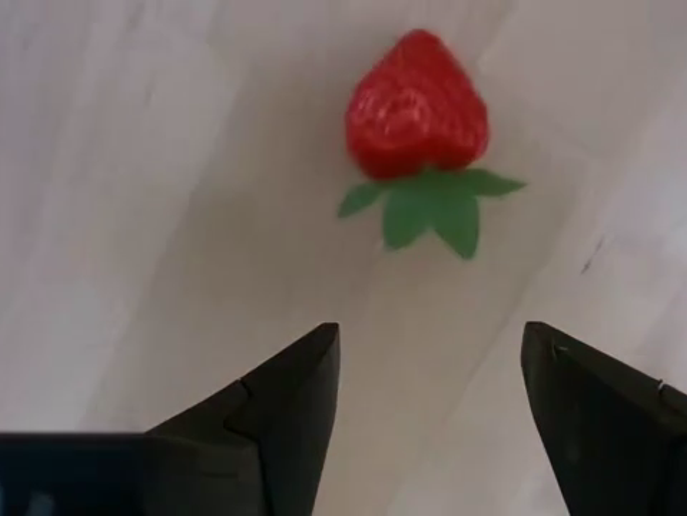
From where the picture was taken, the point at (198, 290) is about 121 mm away.
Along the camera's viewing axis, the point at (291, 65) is 109 mm out.
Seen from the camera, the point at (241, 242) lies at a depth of 119 mm.
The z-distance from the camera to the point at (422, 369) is 136 mm.
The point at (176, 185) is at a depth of 113 mm.
